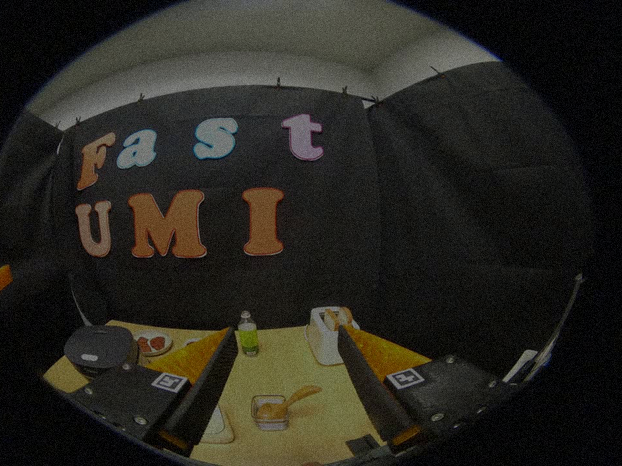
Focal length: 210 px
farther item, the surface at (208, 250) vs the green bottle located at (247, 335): the surface at (208, 250)
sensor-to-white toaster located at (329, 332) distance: 530 millimetres
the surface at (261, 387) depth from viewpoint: 420 millimetres
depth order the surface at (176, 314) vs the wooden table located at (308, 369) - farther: the surface at (176, 314)
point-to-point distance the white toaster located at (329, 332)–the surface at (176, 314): 703 millimetres
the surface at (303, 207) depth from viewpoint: 864 millimetres
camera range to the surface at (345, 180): 912 millimetres
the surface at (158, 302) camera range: 708 millimetres
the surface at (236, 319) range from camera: 811 millimetres
